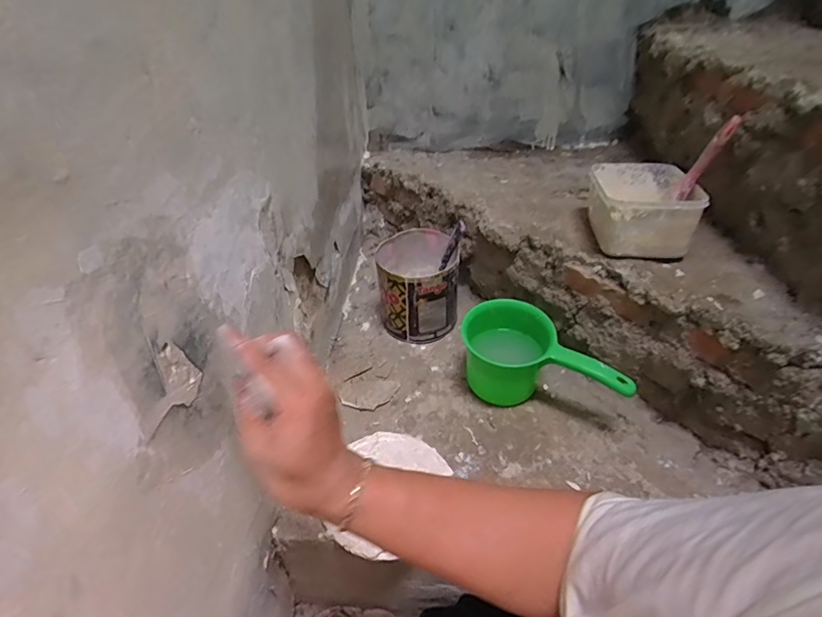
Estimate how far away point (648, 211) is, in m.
0.678
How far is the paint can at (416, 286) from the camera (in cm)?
86.4
